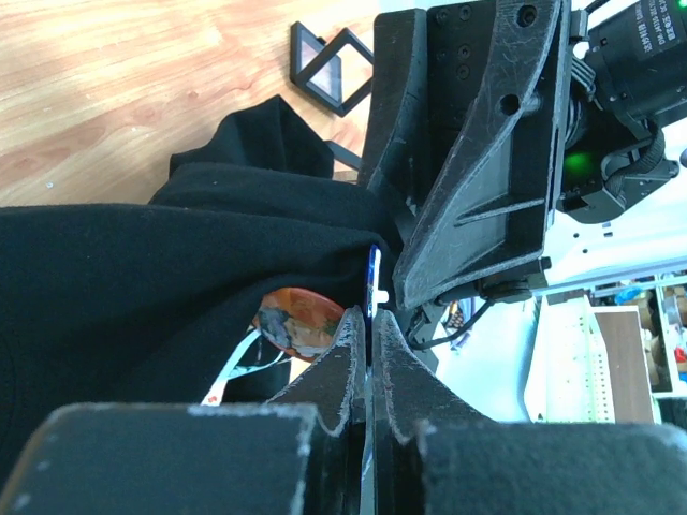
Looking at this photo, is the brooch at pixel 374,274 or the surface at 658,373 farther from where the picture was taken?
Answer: surface at 658,373
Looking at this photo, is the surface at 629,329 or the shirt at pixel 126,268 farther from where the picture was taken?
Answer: surface at 629,329
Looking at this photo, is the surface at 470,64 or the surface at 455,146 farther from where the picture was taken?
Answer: surface at 470,64
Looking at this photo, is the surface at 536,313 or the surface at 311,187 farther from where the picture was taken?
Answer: surface at 536,313
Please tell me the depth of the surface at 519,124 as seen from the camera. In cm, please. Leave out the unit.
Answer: 17.2
